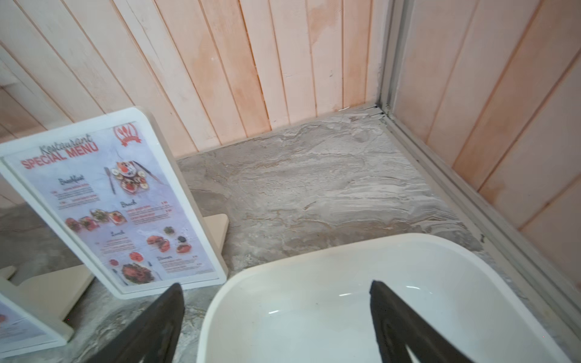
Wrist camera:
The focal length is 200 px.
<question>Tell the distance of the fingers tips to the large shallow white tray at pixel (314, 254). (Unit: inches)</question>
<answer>4</answer>
